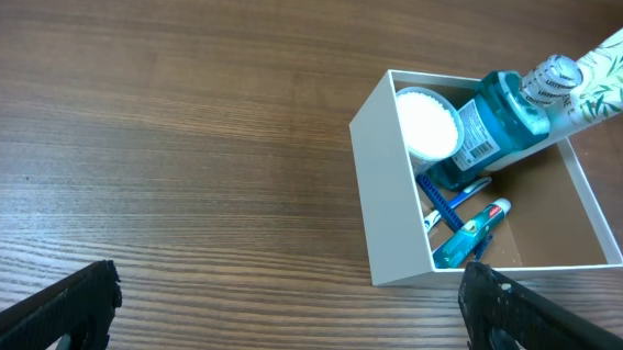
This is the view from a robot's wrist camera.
The approach depth from the fingertips to the box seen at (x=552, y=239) is about 21.3 cm.
To grasp the bottle seen at (x=503, y=115), the jaws have to slide right.
For the fingers to line up with the box, the hand should shift 26.6 cm right.
